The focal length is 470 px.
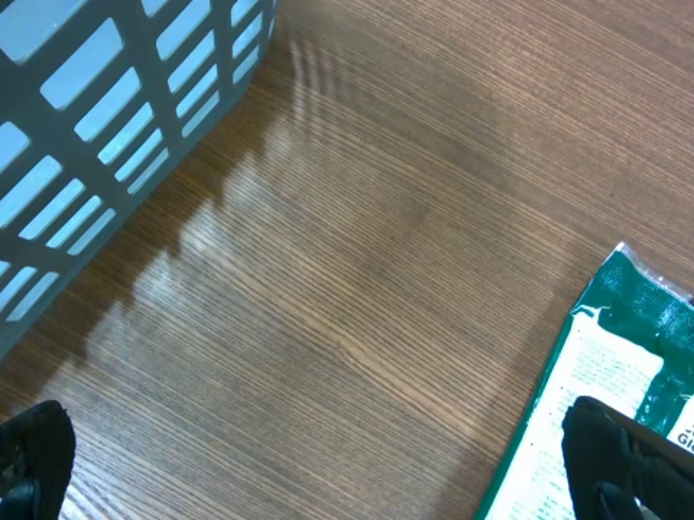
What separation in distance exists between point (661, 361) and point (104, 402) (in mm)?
300

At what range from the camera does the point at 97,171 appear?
166 mm

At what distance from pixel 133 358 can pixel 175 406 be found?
0.110 feet

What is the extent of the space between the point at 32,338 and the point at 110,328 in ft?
0.131

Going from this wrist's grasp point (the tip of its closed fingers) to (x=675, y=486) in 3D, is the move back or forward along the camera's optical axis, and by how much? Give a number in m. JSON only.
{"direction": "back", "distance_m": 0.027}

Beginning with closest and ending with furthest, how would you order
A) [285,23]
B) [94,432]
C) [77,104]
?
[77,104] < [94,432] < [285,23]

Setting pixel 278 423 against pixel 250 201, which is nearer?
pixel 278 423

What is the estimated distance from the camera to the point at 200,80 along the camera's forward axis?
0.628ft

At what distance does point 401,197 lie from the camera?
27.8cm

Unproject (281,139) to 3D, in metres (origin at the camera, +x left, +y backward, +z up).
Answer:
(0.039, -0.274, 0.071)

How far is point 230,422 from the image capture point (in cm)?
24.1

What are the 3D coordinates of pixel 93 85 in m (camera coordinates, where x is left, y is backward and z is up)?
(0.072, -0.128, 0.049)

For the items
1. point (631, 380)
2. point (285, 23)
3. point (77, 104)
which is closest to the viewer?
point (77, 104)

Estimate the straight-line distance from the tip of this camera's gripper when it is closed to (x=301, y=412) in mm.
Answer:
160

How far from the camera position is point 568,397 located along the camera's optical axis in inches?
10.11

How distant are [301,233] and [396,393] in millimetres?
103

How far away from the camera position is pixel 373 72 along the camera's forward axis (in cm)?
29.1

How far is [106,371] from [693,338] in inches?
12.67

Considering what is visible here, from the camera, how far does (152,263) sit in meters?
0.251

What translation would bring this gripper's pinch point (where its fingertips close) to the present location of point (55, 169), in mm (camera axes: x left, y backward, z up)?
(84, -45, 62)

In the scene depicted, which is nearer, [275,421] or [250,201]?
[275,421]

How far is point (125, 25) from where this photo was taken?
124mm

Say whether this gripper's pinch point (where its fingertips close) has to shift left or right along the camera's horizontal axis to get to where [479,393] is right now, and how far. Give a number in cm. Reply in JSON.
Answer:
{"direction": "right", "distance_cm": 7.9}

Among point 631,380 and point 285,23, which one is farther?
point 285,23

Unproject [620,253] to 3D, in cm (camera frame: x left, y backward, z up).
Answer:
(-15.8, -27.9, 0.4)

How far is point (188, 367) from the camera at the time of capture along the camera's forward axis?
0.243 meters

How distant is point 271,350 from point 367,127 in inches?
5.61
